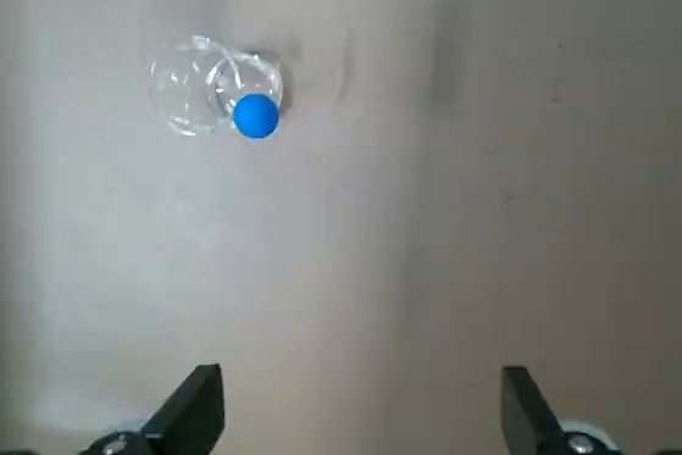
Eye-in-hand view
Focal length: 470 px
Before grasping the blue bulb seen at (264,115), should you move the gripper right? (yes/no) no
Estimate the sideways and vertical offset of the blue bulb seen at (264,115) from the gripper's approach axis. left: 0.107 metres, then up: 0.104 metres
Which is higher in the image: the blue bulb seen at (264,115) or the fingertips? the blue bulb seen at (264,115)
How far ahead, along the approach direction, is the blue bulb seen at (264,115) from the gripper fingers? 0.282 metres
